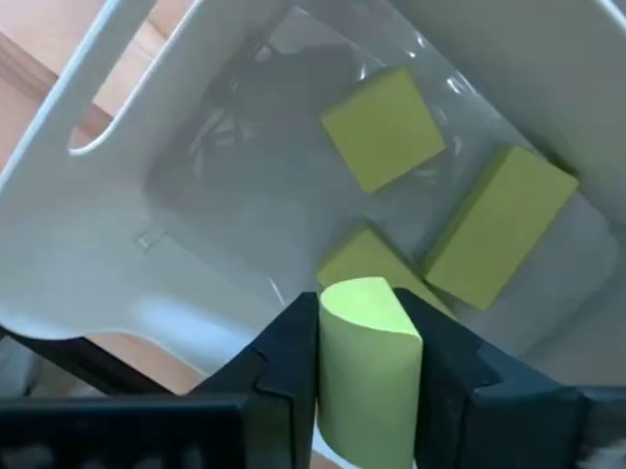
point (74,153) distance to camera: 11.0 centimetres.
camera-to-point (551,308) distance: 18.6 centimetres.
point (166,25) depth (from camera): 15.8 centimetres.
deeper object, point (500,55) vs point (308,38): Point (308,38).
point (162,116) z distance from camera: 15.1 centimetres.
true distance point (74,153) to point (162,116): 4.7 centimetres.
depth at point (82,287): 13.0 centimetres.
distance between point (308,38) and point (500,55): 6.9 centimetres.
